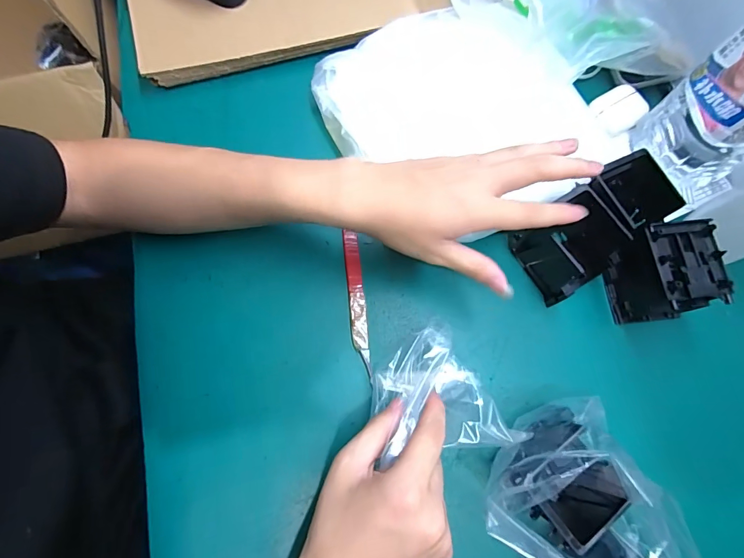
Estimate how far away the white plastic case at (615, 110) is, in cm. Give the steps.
Edges: (599, 123), (640, 94)
Real size ≈ 5.2 cm
Size in pixels = √((640 − 599)² + (123 − 94)²) = 50 px
Focal length ≈ 390 px
Depth = focal length × real size / size in pixels = 390 × 5.2 / 50 = 40.6 cm
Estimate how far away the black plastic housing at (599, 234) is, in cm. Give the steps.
Edges: (527, 274), (666, 175)
Real size ≈ 15.1 cm
Size in pixels = √((666 − 527)² + (274 − 175)²) = 171 px
Depth = focal length × real size / size in pixels = 390 × 15.1 / 171 = 34.4 cm
